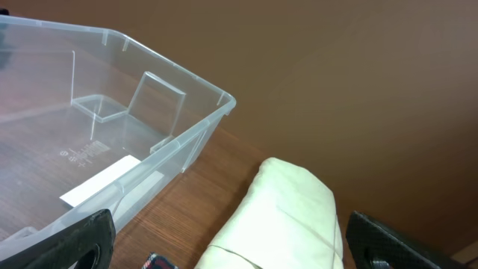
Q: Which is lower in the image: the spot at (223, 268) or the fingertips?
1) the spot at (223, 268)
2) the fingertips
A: 1
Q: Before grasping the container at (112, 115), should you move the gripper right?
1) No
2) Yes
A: 1
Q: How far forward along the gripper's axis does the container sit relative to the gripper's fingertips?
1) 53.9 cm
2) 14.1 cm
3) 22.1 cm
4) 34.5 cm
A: 4
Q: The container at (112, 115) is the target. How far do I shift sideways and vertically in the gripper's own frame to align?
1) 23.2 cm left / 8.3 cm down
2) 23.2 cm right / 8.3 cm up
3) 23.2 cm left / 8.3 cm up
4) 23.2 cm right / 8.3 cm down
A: 1
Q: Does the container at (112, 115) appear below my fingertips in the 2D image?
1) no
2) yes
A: 1
